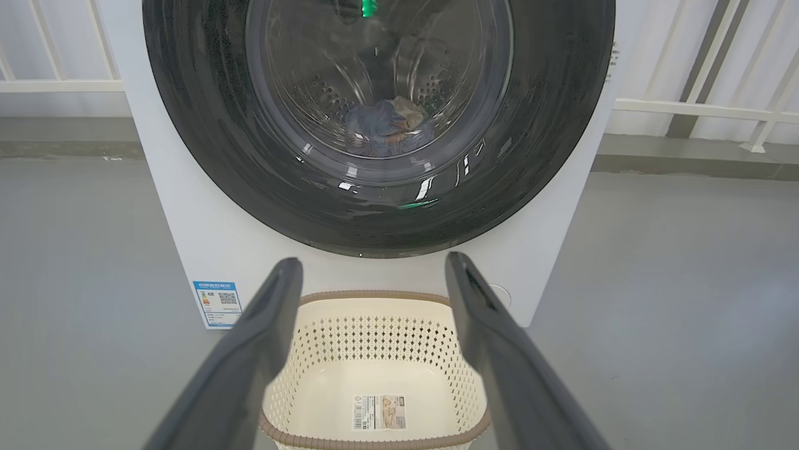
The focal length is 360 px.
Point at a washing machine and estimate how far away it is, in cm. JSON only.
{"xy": [275, 73], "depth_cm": 41.6}
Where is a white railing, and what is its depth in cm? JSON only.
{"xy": [56, 84], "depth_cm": 106.6}
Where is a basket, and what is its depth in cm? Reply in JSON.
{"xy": [376, 409], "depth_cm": 51.6}
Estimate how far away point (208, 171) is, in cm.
41.8
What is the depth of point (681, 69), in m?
1.25
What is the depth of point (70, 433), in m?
0.47
